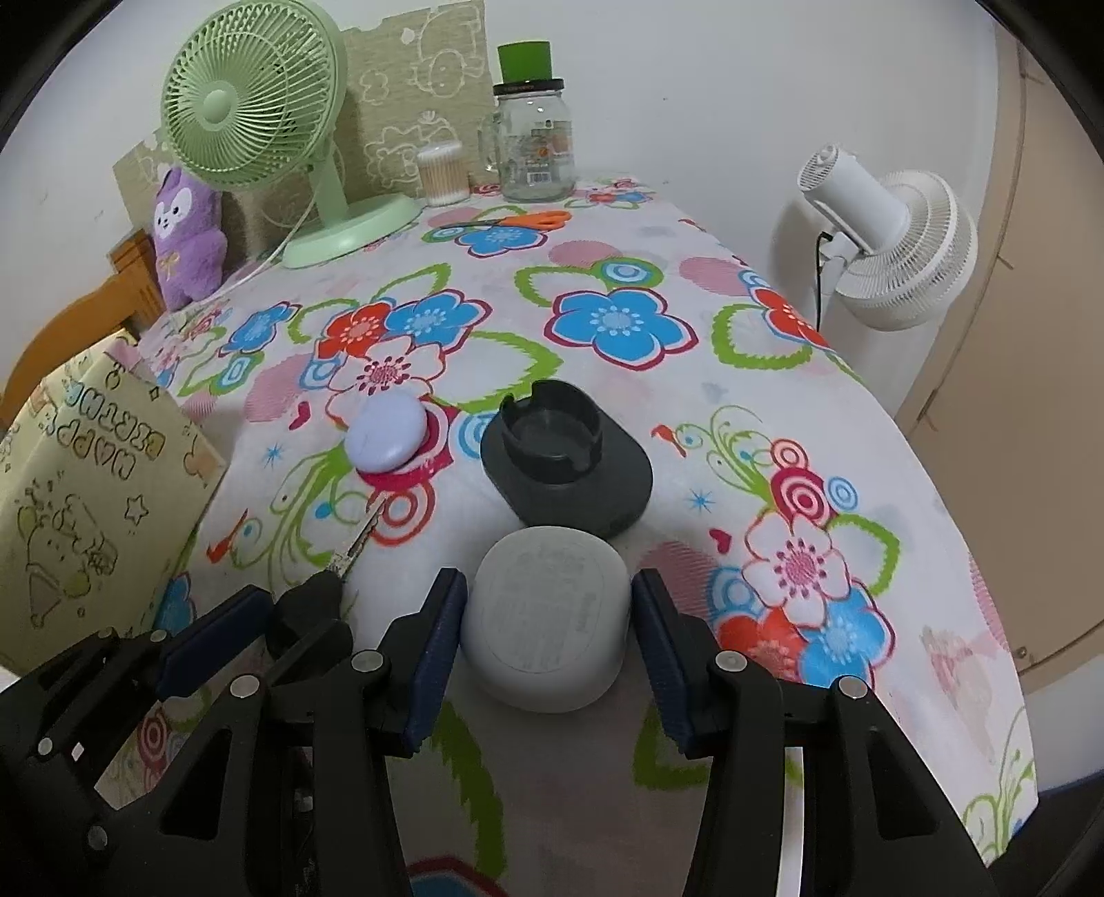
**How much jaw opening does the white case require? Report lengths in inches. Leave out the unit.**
1.7

